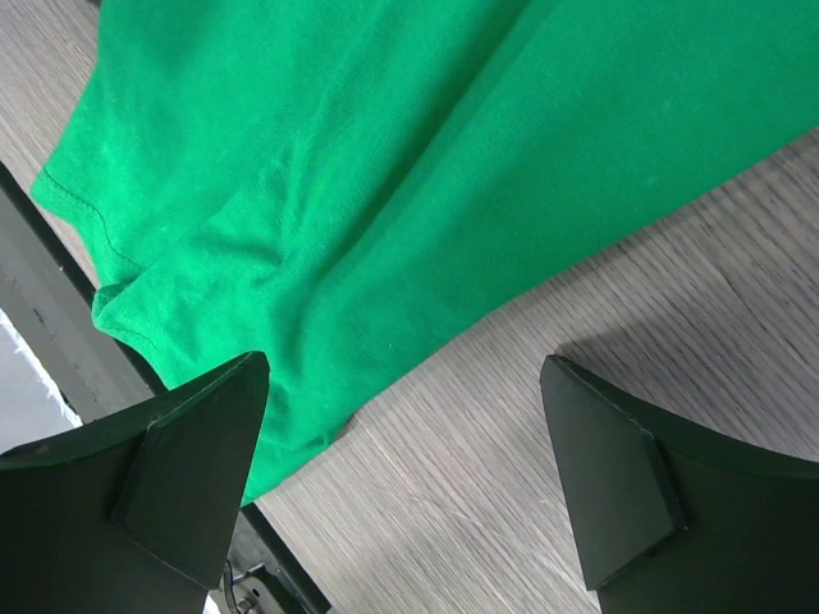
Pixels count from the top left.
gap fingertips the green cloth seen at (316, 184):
6.5cm
